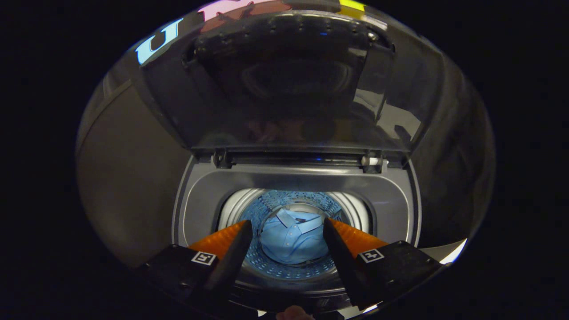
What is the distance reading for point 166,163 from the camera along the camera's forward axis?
0.201 metres

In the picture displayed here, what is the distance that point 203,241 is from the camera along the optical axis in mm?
89
